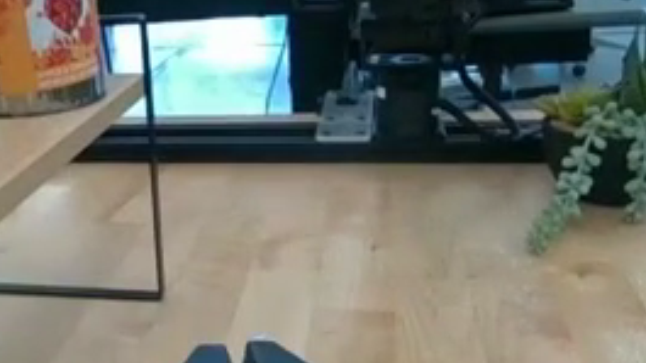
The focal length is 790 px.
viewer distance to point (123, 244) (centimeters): 58
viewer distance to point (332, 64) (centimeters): 109
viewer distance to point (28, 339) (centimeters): 45
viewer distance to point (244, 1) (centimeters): 110
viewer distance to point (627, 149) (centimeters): 61
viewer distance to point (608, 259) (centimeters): 56
